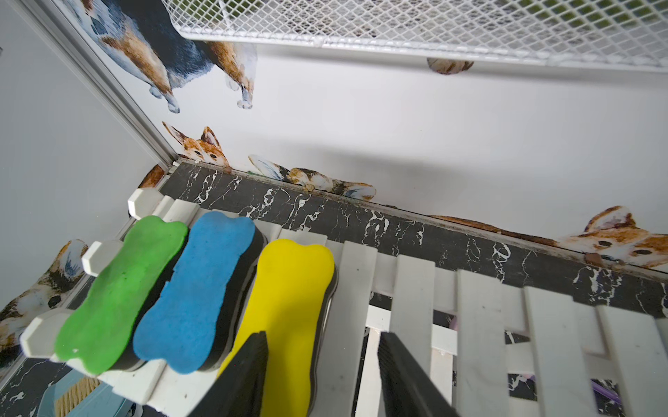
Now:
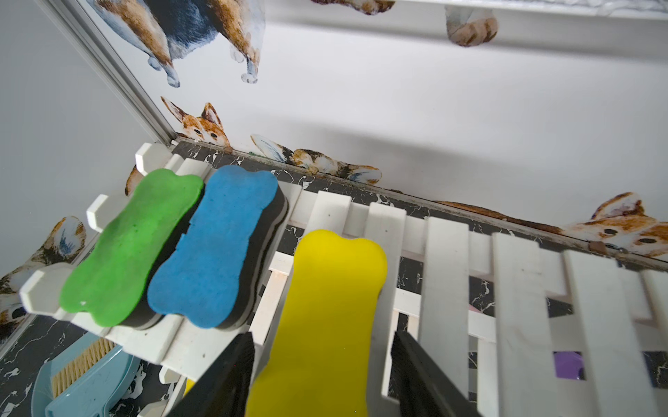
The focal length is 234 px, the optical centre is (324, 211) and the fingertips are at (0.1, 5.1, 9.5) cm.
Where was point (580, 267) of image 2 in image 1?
[537, 304]
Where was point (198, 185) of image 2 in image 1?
[182, 232]
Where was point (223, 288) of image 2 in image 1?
[201, 335]
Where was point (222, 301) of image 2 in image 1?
[199, 348]
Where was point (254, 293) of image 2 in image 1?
[233, 334]
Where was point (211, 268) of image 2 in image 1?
[191, 315]
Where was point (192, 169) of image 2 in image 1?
[180, 211]
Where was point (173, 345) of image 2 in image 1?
[158, 385]
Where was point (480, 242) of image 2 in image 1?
[445, 279]
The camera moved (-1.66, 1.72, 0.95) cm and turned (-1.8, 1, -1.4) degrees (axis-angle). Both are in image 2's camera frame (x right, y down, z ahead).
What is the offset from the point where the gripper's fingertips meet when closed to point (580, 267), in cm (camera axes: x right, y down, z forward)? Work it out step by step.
Same point in image 1: (537, 304)
Lens distortion: small
Corrected for the turn = (537, 304) rotated by (1.8, -1, 1.4) degrees = (525, 299)
Disparity in x = 525 - 580 = -55 px
Pixels from centre = 525 - 324 = 201 px
Depth = (focal length × move right - pixels from centre × move ahead) / disparity = (234 × (-1.66) - 201 × 0.95) / (-55) = (-388.44 - 190.95) / (-55) = -579.39 / (-55) = 10.5 cm
Right of the camera ≈ 11.6 cm
Down from the camera ≈ 2.3 cm
From the fingertips = (right, down, depth) - fingertips = (11.6, 2.3, 10.5) - (0.1, 5.1, 9.5) = (11.5, -2.8, 1.0) cm
Between the fingers? no
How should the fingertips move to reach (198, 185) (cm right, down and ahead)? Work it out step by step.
Same point in image 1: (182, 232)
Lens distortion: small, but non-square pixels can throw off triangulation
Depth by eye ≈ 12.0 cm
Right of the camera = (x - centre x) × depth / focal length = (198 - 324) × 12.0 / 234 = -6.5 cm
Down from the camera = (y - centre y) × depth / focal length = (185 - 211) × 12.0 / 234 = -1.3 cm
From the fingertips = (right, down, depth) - fingertips = (-6.5, -1.3, 12.0) - (0.1, 5.1, 9.5) = (-6.6, -6.4, 2.5) cm
Between the fingers? no
